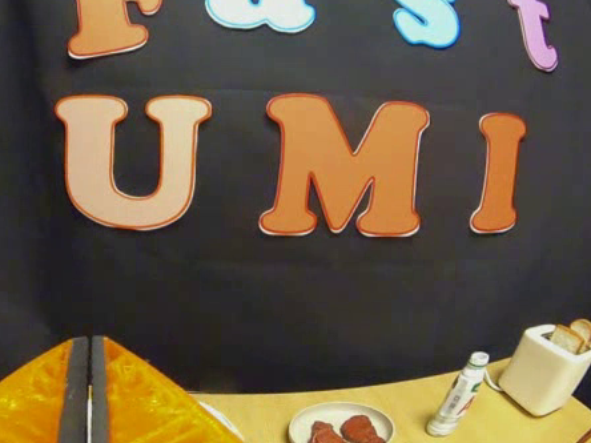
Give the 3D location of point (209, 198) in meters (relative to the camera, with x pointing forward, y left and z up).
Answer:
(0.832, 0.171, 0.051)

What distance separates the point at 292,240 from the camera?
2.895 ft

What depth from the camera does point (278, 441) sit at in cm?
68.0

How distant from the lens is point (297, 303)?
91.5 cm

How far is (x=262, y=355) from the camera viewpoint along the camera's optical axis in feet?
3.058

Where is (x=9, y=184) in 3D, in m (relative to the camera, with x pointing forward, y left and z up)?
(0.774, 0.619, 0.084)

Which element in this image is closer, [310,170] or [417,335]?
[310,170]

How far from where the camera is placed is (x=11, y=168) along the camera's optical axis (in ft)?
2.515

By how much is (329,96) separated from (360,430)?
28.48 inches

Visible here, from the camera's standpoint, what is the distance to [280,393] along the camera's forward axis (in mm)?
968

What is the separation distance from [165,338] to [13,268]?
1.335 feet

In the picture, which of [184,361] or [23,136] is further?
[184,361]

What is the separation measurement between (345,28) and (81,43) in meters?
0.571

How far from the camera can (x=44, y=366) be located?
10.9cm

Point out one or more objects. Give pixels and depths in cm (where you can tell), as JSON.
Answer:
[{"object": "white toaster", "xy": [547, 369]}, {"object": "small plate", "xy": [341, 431], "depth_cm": 71.7}, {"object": "upright white bottle", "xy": [459, 394]}]

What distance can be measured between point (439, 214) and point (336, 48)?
1.522 ft

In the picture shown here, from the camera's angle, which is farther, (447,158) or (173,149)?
(447,158)

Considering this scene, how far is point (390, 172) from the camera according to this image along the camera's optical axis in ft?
2.947
